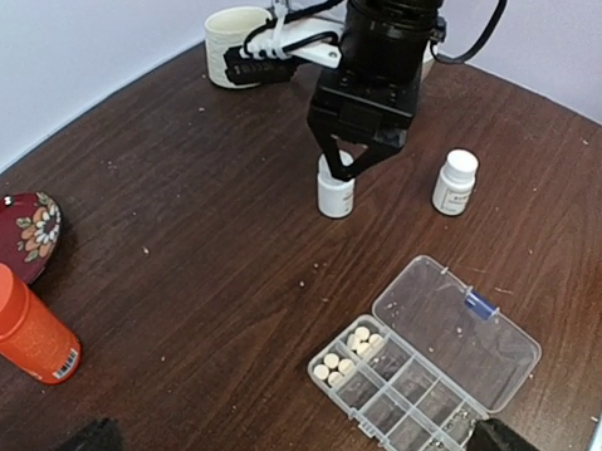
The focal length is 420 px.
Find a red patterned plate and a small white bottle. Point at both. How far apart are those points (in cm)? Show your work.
Red patterned plate: at (14, 233), depth ≈ 40.1 cm
Small white bottle: at (459, 172), depth ≈ 35.0 cm
Offset across the image ≈ 45.9 cm
Depth offset = 40.1 − 35.0 = 5.1 cm
Distance = √(offset across the image² + depth offset²) = √(45.9² + 5.1²) = 46.2 cm
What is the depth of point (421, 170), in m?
0.43
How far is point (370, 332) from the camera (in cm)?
31.9
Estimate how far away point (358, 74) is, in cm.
26.0
